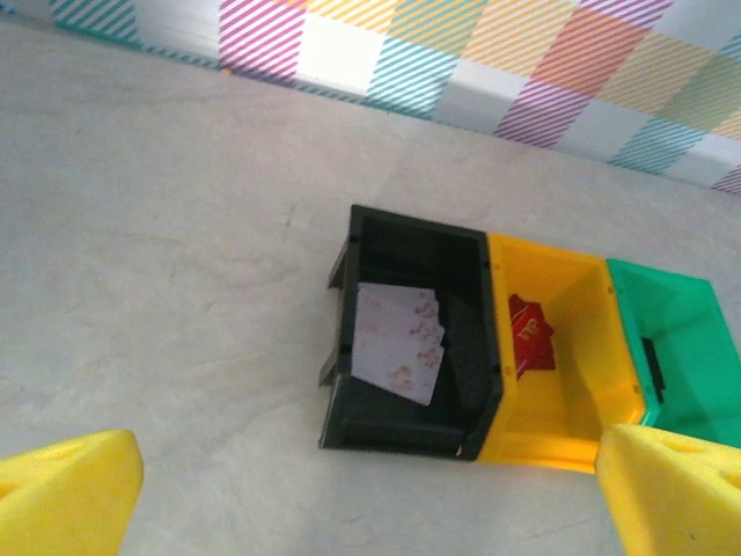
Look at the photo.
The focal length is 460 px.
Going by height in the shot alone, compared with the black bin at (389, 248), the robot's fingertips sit lower.
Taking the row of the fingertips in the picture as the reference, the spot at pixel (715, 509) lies below it.
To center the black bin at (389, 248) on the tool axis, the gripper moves 22 mm to the right and 77 mm down.
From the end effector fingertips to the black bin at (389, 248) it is 311 mm.
